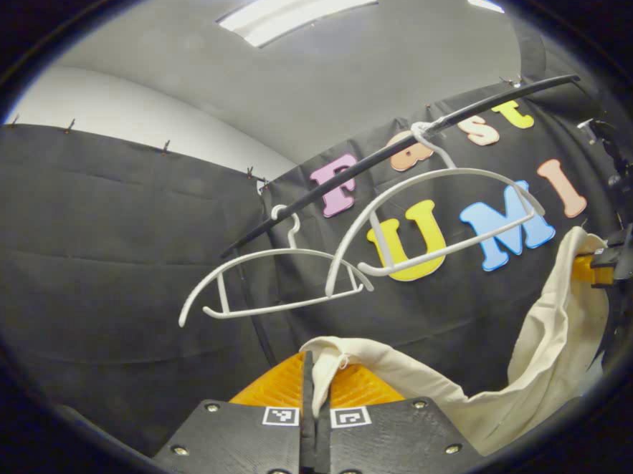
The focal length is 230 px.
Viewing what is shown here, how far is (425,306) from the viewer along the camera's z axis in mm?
764

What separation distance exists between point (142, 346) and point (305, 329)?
2.262 ft

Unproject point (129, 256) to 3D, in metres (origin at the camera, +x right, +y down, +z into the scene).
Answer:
(-0.663, 0.083, 0.612)

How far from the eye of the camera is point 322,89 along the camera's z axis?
68.50 inches

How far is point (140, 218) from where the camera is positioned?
2.335 ft

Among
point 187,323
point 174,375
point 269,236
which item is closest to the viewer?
point 174,375

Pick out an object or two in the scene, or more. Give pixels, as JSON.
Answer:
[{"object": "cream garment", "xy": [545, 360]}, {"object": "white hangers", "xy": [430, 216]}]

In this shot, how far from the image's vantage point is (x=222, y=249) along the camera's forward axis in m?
1.003

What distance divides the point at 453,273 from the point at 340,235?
55.4cm

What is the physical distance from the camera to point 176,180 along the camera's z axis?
0.958 metres

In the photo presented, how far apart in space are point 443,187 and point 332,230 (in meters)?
0.571

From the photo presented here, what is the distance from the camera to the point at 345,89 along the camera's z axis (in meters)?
1.777

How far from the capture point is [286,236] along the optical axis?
47.43 inches

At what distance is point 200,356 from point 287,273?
613 millimetres

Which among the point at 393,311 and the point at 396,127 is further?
the point at 396,127

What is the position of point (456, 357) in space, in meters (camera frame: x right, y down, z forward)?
(0.531, 0.523, 0.636)

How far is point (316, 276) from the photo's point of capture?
3.358ft

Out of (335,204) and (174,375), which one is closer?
(174,375)
